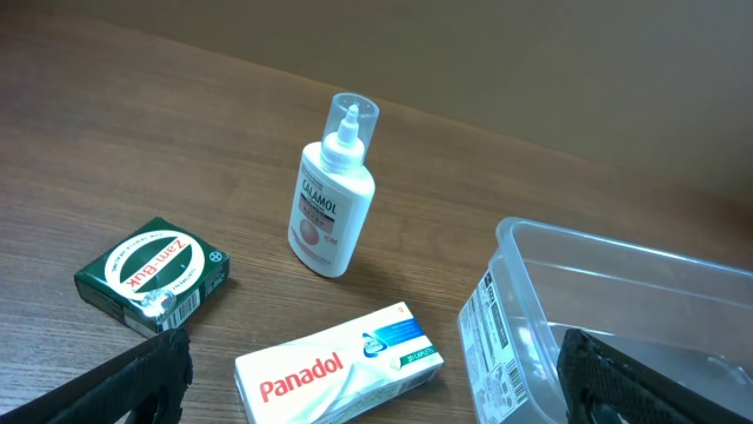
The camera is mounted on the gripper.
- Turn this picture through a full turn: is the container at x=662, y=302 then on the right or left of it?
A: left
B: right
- B: right
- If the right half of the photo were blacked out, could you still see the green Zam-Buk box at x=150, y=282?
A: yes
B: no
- A: yes
